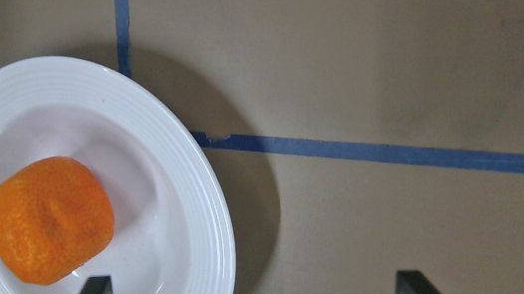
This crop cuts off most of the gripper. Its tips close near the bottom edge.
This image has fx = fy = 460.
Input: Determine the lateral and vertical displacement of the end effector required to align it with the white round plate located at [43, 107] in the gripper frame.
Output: Left: 12.2 centimetres / up: 4.9 centimetres
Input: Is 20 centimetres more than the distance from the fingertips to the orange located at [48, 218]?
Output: Yes
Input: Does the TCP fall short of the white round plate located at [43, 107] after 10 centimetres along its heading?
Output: Yes
